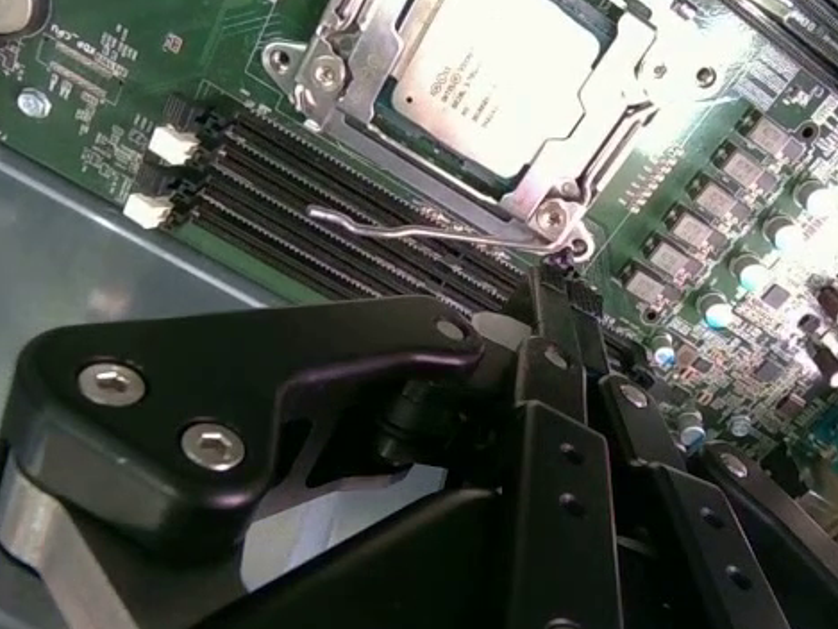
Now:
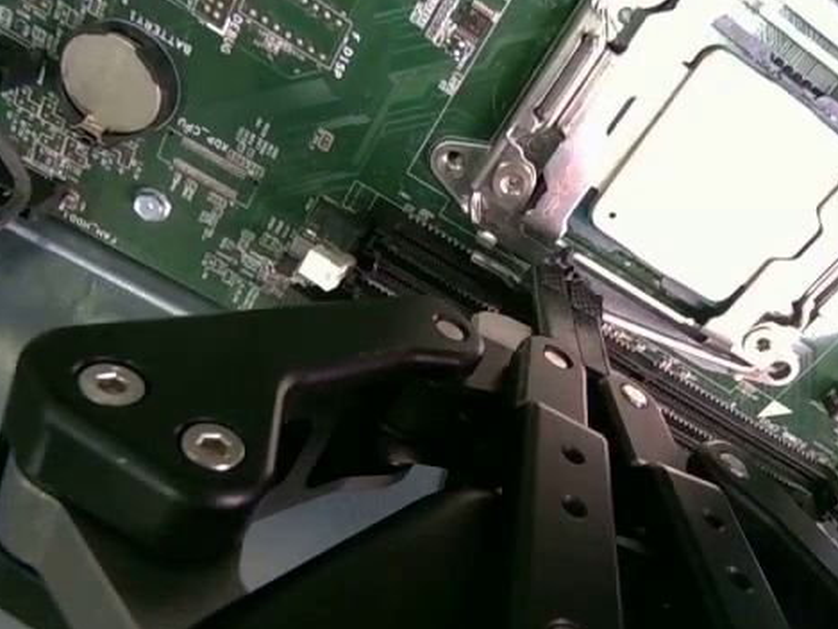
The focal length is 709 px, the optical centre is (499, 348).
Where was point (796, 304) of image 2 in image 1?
[578, 183]
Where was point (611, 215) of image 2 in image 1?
[409, 99]
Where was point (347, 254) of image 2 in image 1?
[193, 136]
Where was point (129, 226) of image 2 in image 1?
[16, 122]
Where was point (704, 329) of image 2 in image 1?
[504, 206]
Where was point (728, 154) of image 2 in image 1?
[495, 45]
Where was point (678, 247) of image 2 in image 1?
[467, 128]
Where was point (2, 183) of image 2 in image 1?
out of view
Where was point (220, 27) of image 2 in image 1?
out of view
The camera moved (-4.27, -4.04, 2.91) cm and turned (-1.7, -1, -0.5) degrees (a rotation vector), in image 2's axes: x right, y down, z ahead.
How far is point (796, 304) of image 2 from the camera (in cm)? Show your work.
Match in image 1: (578, 183)
Lens distortion: small
Corrected for the turn = (578, 183) rotated by (1.7, 1, 0.5) degrees = (593, 161)
Parallax in x = 593 - 796 = -203 px
Pixels from centre = 593 - 499 = 94 px
Depth = (focal length * move right - pixels from centre * move ahead) / parallax = (709 * (-4.27) - 94 * 2.91) / (-203) = (-3027.43 - 273.54) / (-203) = -3300.97 / (-203) = 16.3 cm
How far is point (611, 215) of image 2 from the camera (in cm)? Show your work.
Match in image 1: (409, 99)
Lens distortion: small
Corrected for the turn = (409, 99) rotated by (1.7, 1, 0.5) degrees = (423, 75)
Parallax in x = 423 - 611 = -188 px
Pixels from centre = 423 - 499 = -76 px
Depth = (focal length * move right - pixels from centre * move ahead) / parallax = (709 * (-4.27) - (-76) * 2.91) / (-188) = (-3027.43 - (-221.16)) / (-188) = -2806.27 / (-188) = 14.9 cm
